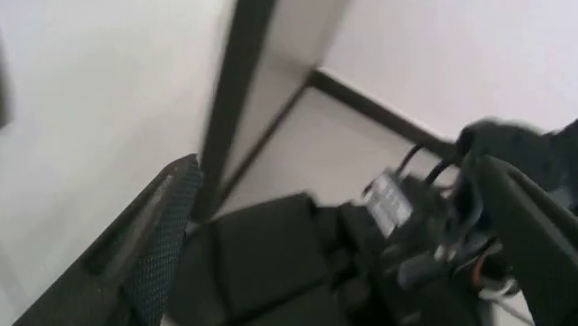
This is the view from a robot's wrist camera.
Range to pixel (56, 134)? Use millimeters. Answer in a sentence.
Seen from the camera, pixel (56, 134) lies at a depth of 256 mm.
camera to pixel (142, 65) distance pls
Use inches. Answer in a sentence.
Seen from the camera, pixel (142, 65) lies at a depth of 12.4 in.
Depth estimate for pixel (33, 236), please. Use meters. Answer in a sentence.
Pixel (33, 236) lies at roughly 0.263 m from the camera.
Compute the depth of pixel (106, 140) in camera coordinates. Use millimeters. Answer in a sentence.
Measured from the camera, pixel (106, 140) is 303 mm away.
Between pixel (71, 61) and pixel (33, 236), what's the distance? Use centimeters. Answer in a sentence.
The straight-line distance between pixel (71, 61) and pixel (33, 236) is 12.4 cm.
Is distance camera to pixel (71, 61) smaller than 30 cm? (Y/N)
Y
